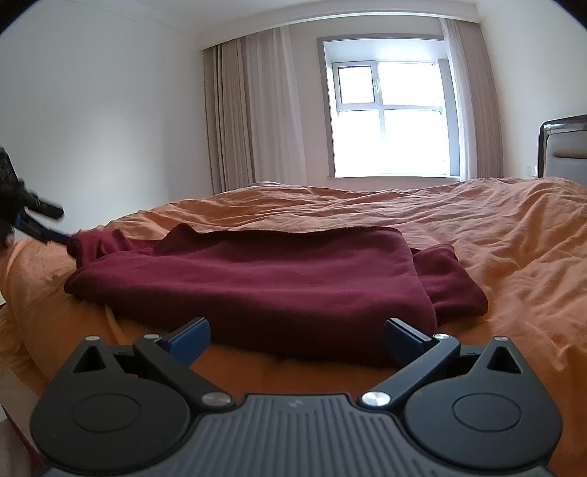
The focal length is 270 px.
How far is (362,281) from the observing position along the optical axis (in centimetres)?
24.7

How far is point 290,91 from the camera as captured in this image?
2537mm

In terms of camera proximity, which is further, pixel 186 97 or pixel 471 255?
pixel 186 97

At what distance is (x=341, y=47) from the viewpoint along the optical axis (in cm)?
248.3

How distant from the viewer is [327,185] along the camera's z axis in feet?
9.36

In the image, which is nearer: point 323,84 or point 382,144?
point 323,84

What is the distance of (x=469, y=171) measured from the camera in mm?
2221

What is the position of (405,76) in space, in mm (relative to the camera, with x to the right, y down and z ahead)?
(1380, -2266, 2723)

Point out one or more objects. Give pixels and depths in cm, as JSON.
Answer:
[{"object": "maroon garment", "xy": [257, 279], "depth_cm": 27.1}, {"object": "orange bed", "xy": [495, 238], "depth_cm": 35.0}]

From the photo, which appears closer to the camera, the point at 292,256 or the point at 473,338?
the point at 473,338

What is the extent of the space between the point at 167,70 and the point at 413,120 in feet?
9.42

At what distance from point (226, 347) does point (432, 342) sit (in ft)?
0.48

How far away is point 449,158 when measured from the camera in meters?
2.74

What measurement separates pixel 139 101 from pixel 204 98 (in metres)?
1.10

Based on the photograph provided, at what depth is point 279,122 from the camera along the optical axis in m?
2.68

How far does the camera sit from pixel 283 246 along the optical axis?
37.8cm

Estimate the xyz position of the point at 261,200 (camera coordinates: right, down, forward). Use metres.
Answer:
(-0.100, -0.156, 0.768)

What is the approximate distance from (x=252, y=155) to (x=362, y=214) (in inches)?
101.53
